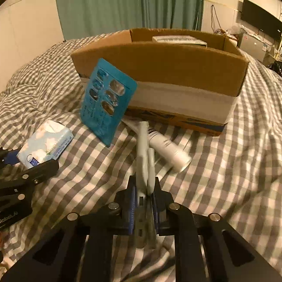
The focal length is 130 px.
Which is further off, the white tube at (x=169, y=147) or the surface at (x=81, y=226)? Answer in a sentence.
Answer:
The white tube at (x=169, y=147) sits farther back.
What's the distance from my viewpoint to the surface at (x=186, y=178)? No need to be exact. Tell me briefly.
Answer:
Estimated at 14 centimeters.
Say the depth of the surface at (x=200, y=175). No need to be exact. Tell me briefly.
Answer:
14 centimeters.
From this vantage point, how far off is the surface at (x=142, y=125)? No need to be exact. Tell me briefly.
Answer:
About 14 centimeters.
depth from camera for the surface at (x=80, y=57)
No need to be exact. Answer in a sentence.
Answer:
It's about 14 centimeters away.
